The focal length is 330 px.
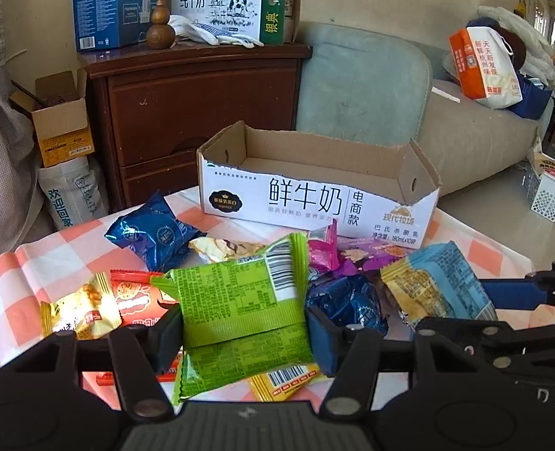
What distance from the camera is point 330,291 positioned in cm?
23.4

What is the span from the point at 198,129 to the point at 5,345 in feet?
1.796

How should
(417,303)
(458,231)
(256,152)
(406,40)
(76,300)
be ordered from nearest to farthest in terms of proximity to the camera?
(417,303) → (76,300) → (458,231) → (256,152) → (406,40)

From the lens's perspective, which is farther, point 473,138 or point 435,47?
point 435,47

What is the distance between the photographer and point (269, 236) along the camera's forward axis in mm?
379

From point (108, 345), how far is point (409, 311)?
0.137 metres

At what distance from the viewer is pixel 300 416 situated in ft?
0.185

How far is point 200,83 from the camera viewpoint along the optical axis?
23.25 inches

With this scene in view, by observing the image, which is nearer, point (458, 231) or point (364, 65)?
point (458, 231)

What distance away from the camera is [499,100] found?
3.681 ft

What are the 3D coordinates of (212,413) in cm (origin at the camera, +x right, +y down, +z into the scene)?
(-1.2, 3.7, 5.6)

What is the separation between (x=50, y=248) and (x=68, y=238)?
2.8 centimetres

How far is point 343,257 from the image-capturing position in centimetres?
29.4

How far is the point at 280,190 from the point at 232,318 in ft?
0.820

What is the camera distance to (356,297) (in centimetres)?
22.9

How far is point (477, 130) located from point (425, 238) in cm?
67.3

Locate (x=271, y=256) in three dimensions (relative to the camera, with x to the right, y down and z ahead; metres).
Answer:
(-0.003, 0.014, 0.147)

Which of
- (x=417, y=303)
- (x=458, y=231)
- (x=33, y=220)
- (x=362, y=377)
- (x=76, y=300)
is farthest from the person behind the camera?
(x=33, y=220)

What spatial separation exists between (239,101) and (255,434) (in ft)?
2.279

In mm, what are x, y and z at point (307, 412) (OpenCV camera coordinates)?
(7, 37, 57)

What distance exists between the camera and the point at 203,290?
13.6cm

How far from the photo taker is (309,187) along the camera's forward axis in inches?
14.18

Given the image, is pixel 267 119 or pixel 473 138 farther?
pixel 473 138
